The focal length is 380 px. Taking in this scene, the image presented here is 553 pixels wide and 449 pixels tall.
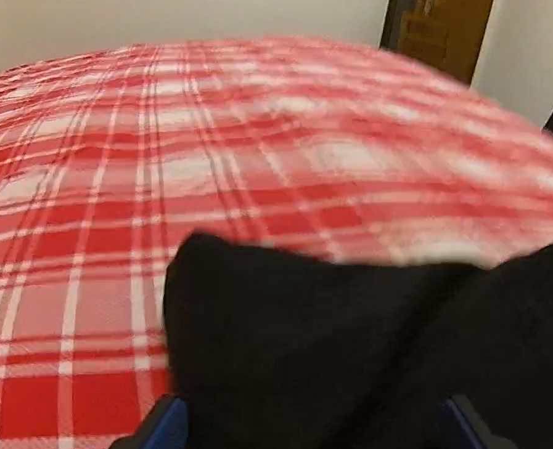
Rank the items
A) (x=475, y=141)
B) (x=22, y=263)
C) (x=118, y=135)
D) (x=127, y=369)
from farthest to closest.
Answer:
1. (x=475, y=141)
2. (x=118, y=135)
3. (x=22, y=263)
4. (x=127, y=369)

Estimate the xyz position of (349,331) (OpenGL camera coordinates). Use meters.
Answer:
(0.030, -0.044, -0.149)

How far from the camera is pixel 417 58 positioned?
199.3 cm

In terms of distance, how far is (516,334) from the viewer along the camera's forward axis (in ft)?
0.47

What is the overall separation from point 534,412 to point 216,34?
2.06 metres

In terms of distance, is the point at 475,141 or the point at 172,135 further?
the point at 475,141

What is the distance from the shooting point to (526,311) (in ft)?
0.50

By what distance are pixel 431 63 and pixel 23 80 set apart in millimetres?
2094

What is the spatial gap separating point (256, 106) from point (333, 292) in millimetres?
355

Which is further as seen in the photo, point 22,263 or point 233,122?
point 233,122

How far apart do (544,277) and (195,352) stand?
0.18 metres

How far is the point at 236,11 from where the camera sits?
177.8 centimetres

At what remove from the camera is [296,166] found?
0.33 metres

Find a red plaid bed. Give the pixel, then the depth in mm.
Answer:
(15, 312), 165 mm

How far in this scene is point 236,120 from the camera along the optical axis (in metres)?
0.42

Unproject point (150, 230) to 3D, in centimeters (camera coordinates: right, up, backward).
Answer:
(-8.2, -0.2, -23.6)

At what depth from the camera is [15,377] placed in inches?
5.26

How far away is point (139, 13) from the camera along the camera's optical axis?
5.249ft
